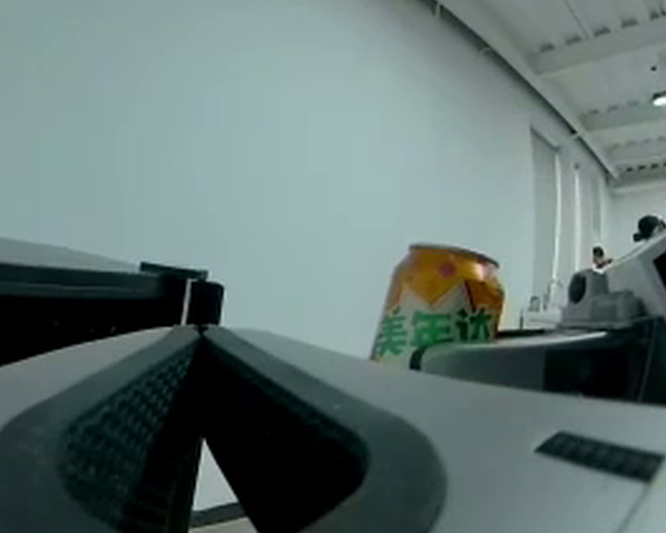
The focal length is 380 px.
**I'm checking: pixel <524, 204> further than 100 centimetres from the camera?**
yes

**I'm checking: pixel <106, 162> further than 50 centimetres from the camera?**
yes

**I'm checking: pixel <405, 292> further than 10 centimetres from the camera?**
yes

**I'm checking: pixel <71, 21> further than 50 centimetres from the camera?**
yes

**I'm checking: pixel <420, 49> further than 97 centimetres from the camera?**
yes

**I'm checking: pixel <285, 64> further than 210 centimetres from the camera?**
no

